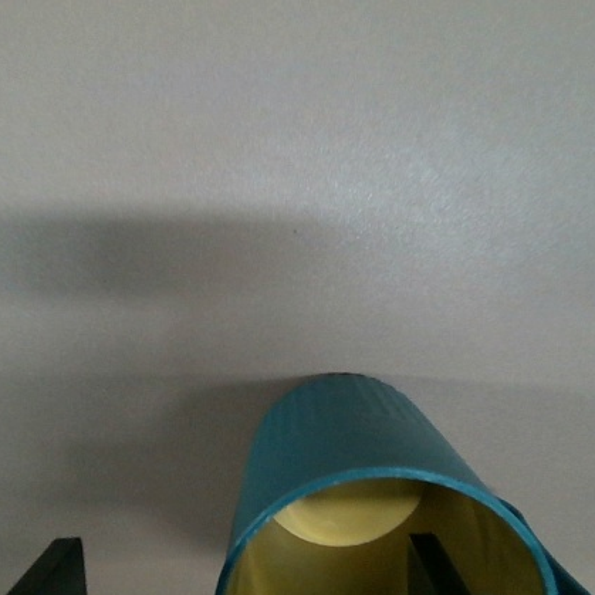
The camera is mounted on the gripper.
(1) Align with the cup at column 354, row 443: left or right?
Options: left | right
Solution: right
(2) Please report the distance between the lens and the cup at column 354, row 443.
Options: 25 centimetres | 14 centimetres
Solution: 14 centimetres
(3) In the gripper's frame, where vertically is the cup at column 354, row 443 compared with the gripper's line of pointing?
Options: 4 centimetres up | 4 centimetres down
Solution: 4 centimetres up
